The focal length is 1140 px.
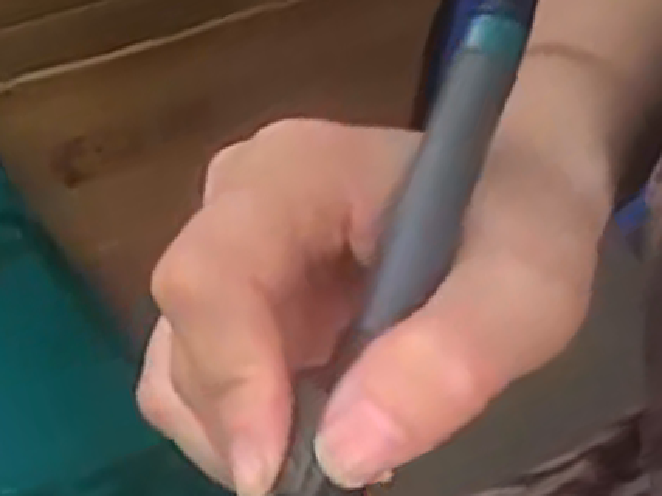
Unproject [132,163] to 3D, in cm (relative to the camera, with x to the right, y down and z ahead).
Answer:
(-15.3, -6.5, 87.2)

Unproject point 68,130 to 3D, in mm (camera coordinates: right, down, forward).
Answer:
(-193, -87, 828)

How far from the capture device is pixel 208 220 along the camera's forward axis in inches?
8.28

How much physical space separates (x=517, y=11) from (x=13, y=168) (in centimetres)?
64.1

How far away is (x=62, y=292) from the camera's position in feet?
1.183

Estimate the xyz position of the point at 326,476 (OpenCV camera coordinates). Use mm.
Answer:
(-2, 40, 207)

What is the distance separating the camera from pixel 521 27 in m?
0.237

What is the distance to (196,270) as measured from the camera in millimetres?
205

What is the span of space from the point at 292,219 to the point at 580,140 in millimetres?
93

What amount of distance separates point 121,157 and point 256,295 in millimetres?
681

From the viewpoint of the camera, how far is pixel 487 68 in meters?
0.233

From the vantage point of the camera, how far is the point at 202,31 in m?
0.846

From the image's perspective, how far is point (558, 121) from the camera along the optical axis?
28.4cm

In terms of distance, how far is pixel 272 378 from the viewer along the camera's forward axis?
20.6 centimetres

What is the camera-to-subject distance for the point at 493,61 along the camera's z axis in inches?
9.19
